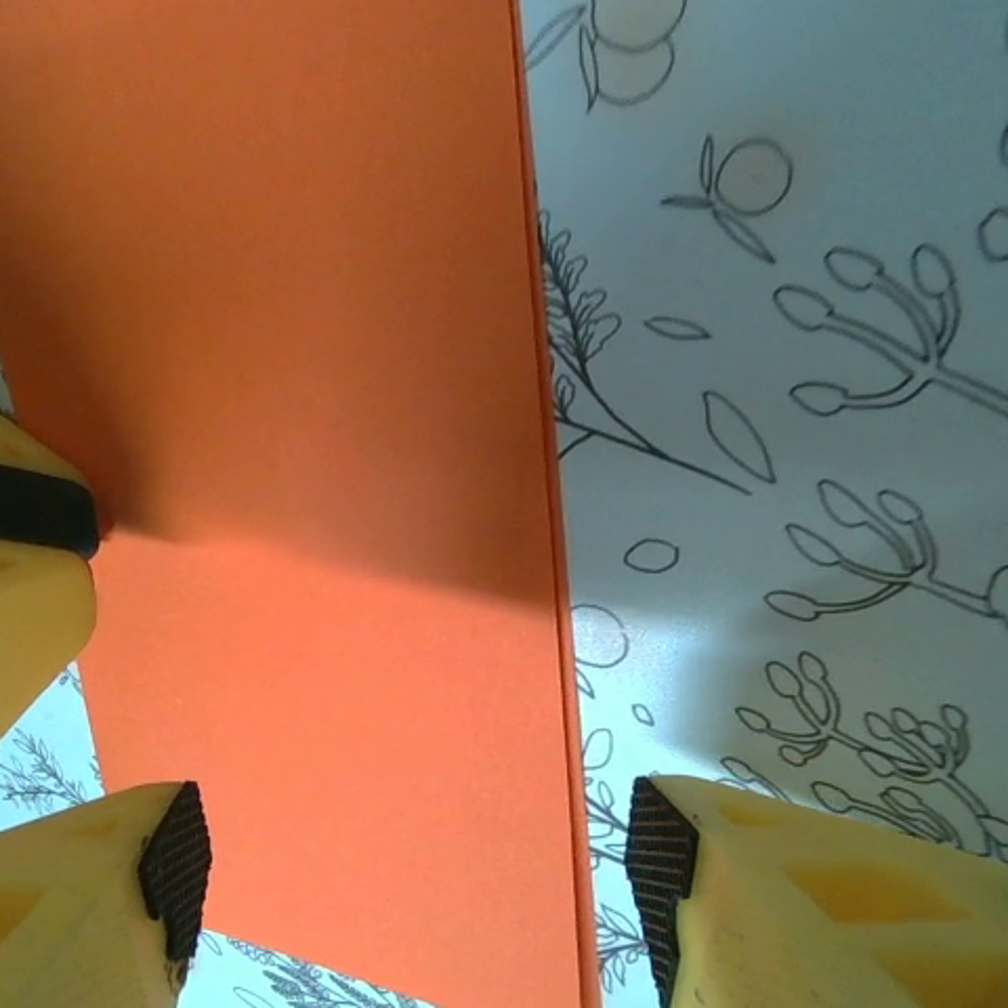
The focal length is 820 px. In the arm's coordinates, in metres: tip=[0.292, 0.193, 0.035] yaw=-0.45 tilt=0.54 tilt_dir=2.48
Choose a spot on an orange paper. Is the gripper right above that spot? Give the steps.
Orange paper: pixel (246, 215)
Where the gripper would land: (506, 709)
Error right in the image ≈ -0.038 m
Error up in the image ≈ 0.065 m
Image right, in the arm's axes = (cos(yaw), sin(yaw)) = (cos(-0.45), sin(-0.45)) = (0.900, -0.435)
Image up, in the arm's axes = (-sin(yaw), cos(yaw)) = (0.435, 0.900)
Move = error right · image right + error up · image up = -0.038 · (0.900, -0.435) + 0.065 · (0.435, 0.900) = (-0.006, 0.075) m
Goal = tip + move = (0.292, 0.193) + (-0.006, 0.075) = (0.286, 0.268) m
Length of the move = √((-0.006)² + 0.075²) = 0.075 m
Lined up (within 0.02 m)? 0.075 ≥ 0.02, so no
